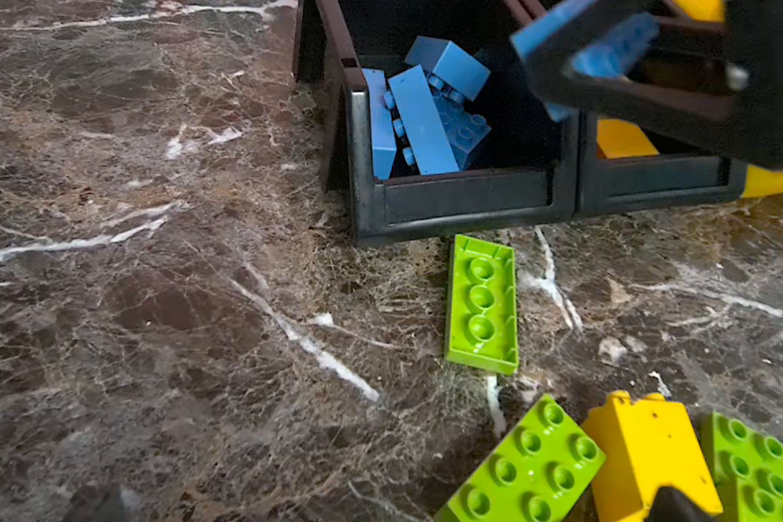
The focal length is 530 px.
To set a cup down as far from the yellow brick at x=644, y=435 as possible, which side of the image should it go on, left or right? left
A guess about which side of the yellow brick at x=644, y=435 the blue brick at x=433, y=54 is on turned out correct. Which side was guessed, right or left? left
